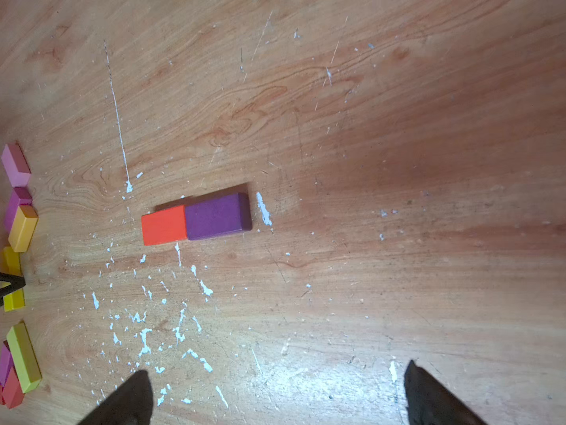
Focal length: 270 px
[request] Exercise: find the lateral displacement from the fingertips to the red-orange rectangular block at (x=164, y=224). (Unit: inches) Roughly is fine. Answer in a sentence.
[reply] The sideways correction needed to align the end effector with the red-orange rectangular block at (x=164, y=224) is 4 in left.
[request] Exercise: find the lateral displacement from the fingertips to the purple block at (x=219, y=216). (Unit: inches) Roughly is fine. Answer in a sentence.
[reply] The sideways correction needed to align the end effector with the purple block at (x=219, y=216) is 2 in left.
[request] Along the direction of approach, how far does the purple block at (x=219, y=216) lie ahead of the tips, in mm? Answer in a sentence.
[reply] The forward distance from the fingertips along the gripper's axis to the purple block at (x=219, y=216) is 139 mm.
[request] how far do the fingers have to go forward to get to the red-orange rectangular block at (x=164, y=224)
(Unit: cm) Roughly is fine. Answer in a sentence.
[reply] In the gripper's forward direction, the gap from the tips to the red-orange rectangular block at (x=164, y=224) measures 16 cm.
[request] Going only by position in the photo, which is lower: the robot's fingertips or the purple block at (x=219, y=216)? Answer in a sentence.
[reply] In the photo, the robot's fingertips appear lower than the purple block at (x=219, y=216).
